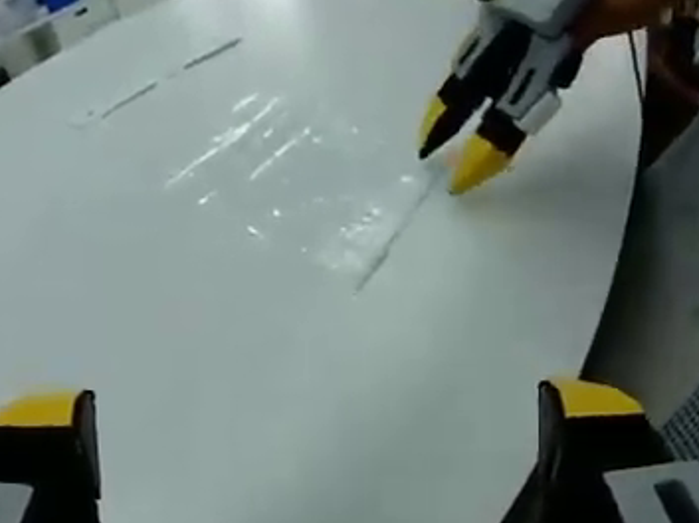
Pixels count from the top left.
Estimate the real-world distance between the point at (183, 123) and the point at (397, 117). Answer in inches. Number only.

9.1

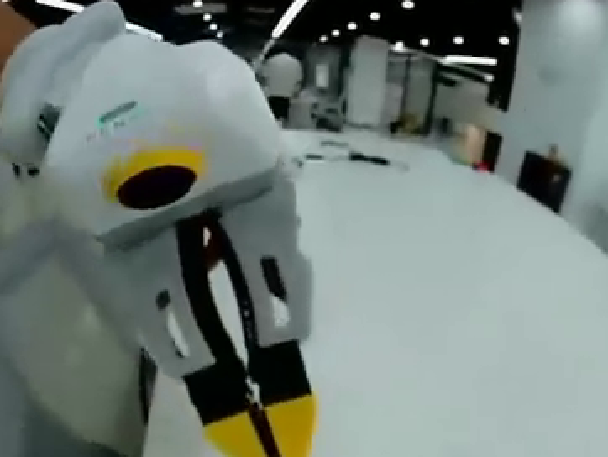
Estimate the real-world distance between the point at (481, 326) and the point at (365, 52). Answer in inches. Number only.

202.3

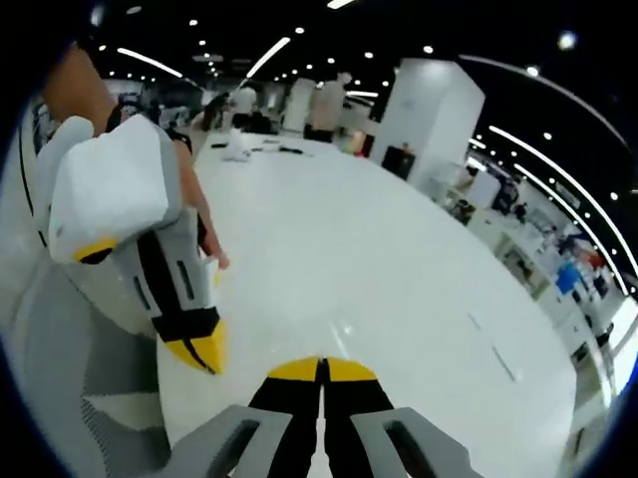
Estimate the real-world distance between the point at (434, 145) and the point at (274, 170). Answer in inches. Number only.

84.2

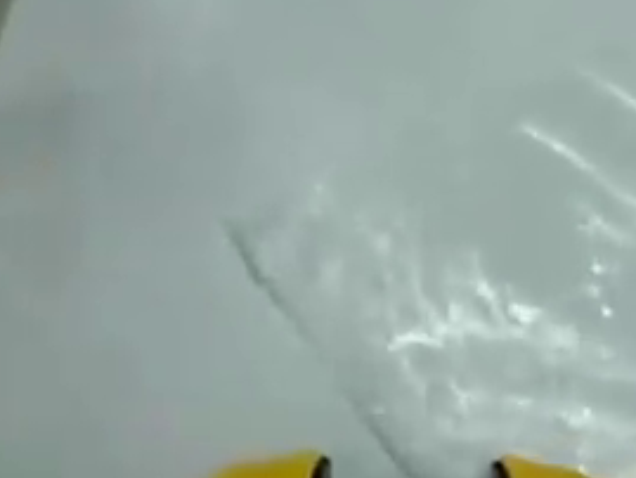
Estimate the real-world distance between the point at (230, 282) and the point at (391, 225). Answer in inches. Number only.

2.4

